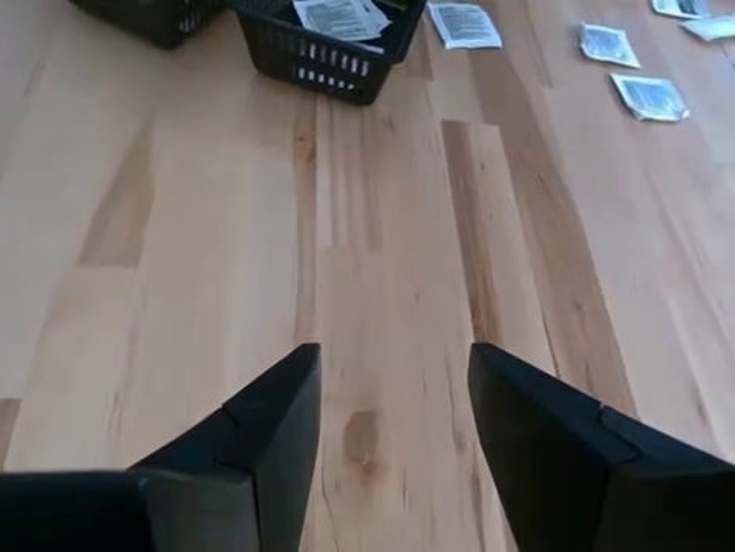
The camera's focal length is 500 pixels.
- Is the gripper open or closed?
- The gripper is open.
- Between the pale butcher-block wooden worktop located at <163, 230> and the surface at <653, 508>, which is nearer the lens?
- The surface at <653, 508>.
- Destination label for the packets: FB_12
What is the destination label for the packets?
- The destination label for the packets is FB_12.
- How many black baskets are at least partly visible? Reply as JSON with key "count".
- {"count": 2}
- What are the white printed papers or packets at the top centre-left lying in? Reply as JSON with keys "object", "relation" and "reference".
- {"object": "white printed packets", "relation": "in", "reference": "black basket"}
